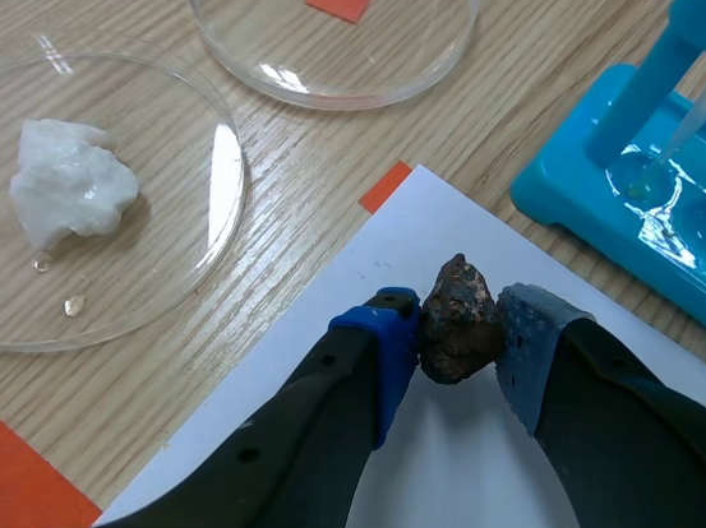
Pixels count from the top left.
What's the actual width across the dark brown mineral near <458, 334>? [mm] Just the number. 20
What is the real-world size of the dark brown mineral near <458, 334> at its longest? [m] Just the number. 0.031
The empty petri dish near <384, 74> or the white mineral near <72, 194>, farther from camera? empty petri dish
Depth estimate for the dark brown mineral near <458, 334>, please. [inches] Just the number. 4.5
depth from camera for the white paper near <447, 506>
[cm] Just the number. 11.6
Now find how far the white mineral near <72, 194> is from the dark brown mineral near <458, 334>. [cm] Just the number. 9.8
